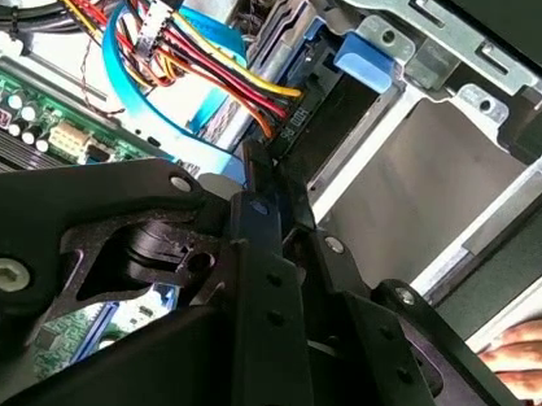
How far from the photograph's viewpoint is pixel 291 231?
0.13 m

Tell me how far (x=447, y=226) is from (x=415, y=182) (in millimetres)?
52

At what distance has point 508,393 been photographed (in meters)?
0.10

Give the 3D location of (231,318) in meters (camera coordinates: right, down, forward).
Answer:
(-0.007, 0.019, 0.084)

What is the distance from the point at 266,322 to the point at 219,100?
0.17m

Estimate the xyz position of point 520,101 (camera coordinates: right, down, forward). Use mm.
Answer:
(72, -29, 155)

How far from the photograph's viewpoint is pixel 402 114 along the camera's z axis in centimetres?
16.3

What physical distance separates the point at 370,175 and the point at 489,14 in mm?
186

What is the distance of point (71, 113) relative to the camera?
307mm

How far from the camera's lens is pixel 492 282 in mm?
169

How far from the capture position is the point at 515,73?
0.14 m

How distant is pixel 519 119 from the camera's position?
15.4 centimetres

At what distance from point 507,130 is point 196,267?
102 millimetres

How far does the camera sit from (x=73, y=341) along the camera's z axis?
394 millimetres

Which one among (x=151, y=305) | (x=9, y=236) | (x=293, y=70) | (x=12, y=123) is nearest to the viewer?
(x=9, y=236)

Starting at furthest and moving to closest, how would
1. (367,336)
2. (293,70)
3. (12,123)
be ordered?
(12,123) → (293,70) → (367,336)

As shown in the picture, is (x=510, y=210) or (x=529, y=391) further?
(x=529, y=391)

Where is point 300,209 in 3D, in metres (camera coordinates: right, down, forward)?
(0.008, 0.002, 0.141)

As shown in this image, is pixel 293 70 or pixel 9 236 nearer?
pixel 9 236

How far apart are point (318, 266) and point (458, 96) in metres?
0.07

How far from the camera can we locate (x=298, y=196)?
0.15 meters

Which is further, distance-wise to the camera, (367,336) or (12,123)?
(12,123)

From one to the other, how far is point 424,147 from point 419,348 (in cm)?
17.2
